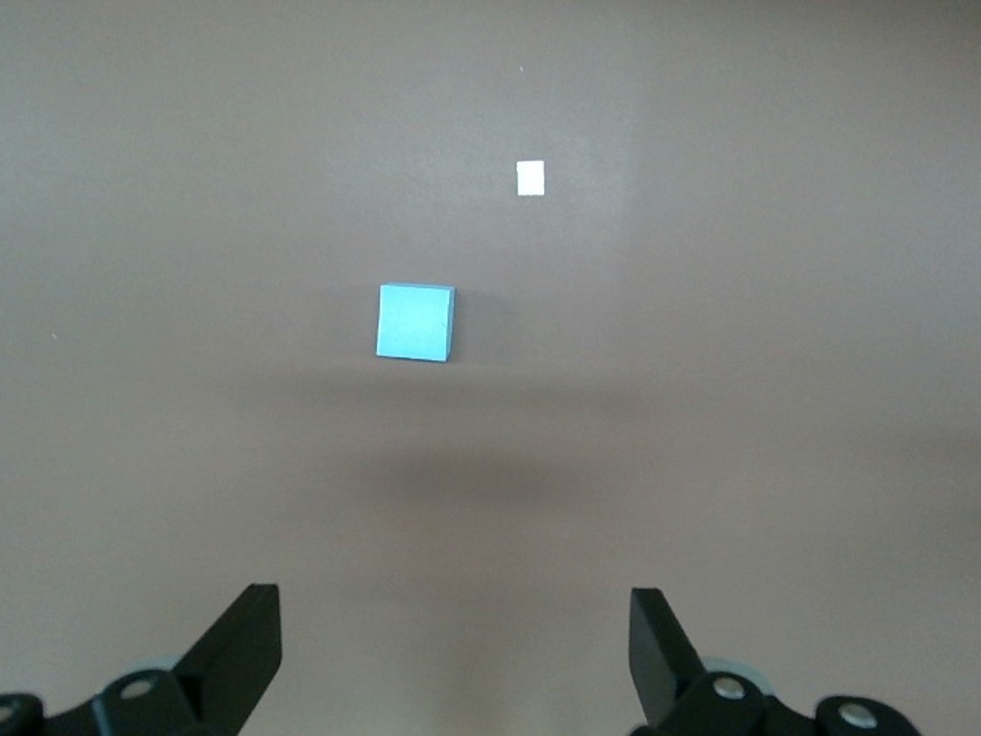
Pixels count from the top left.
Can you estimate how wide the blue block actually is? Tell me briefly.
6.4 cm wide.
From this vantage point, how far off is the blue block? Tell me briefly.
Roughly 51.3 cm.
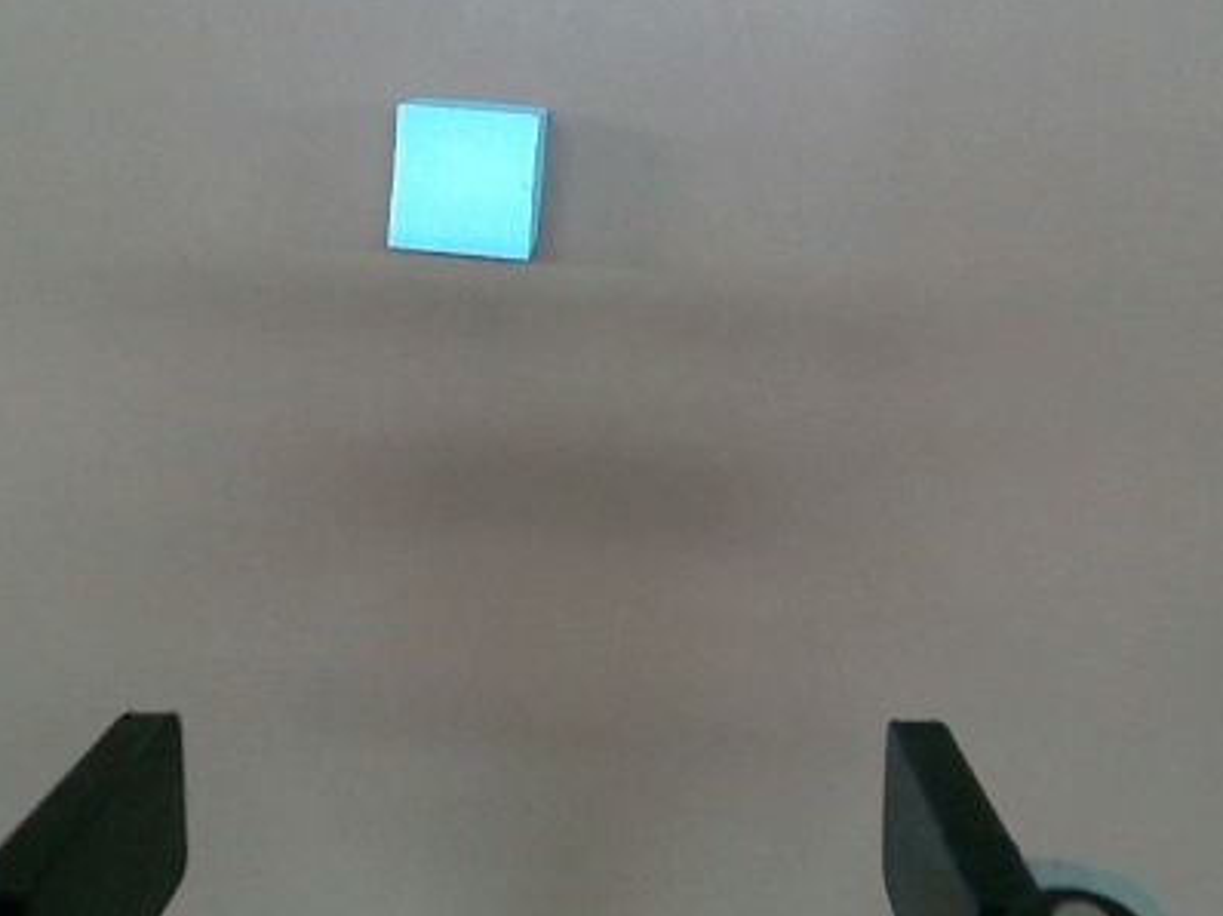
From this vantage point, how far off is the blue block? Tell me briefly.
Roughly 50.5 cm.
